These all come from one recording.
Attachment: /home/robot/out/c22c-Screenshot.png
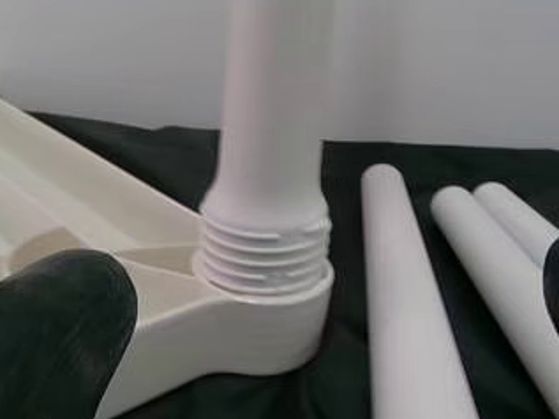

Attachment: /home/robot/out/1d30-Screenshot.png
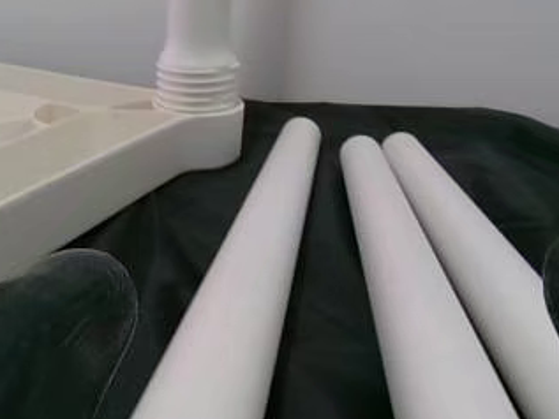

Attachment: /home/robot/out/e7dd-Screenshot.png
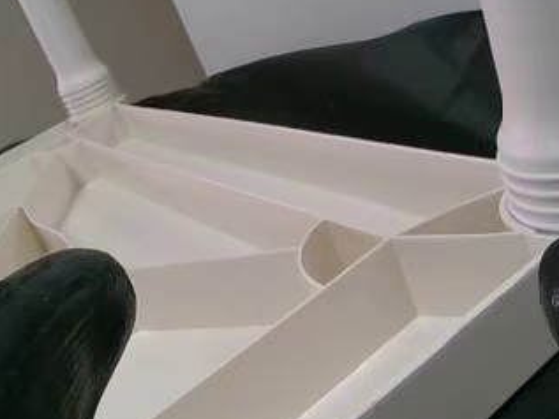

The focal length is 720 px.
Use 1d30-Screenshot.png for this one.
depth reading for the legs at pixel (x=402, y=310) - 22 cm
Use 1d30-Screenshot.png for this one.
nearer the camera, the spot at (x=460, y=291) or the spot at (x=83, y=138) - The spot at (x=460, y=291)
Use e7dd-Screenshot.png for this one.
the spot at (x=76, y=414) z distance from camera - 8 cm
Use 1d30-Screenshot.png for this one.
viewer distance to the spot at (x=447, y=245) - 27 cm
